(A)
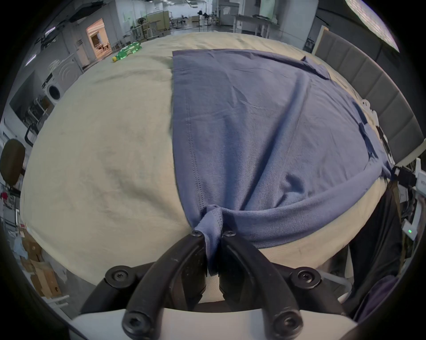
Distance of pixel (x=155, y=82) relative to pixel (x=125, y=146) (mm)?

Around 139 millimeters.

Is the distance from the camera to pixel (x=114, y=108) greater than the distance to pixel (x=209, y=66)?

No.

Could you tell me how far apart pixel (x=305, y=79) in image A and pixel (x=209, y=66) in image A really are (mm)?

Around 255 millimeters.

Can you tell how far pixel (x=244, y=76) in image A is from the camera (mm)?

Around 181 millimeters.

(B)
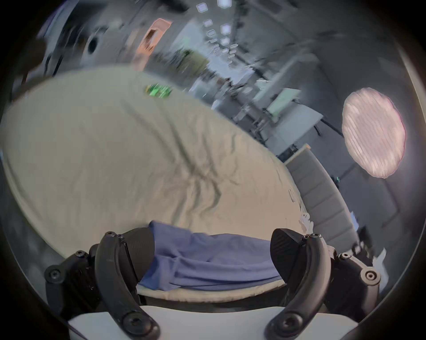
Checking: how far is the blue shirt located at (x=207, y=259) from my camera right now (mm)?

Around 226 millimeters.

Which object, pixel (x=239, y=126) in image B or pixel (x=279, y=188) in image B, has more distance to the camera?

Pixel (x=239, y=126) in image B.

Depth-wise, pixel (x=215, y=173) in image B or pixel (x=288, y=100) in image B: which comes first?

Pixel (x=215, y=173) in image B.

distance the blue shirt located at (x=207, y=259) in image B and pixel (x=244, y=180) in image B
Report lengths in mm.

Around 369 millimeters.

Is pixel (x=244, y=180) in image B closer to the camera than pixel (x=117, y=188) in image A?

No.

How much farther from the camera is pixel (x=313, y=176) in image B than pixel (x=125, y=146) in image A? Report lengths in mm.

848 millimeters.

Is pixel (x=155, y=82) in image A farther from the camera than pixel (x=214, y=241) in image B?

No.

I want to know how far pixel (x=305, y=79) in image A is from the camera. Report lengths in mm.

Around 216 millimeters.

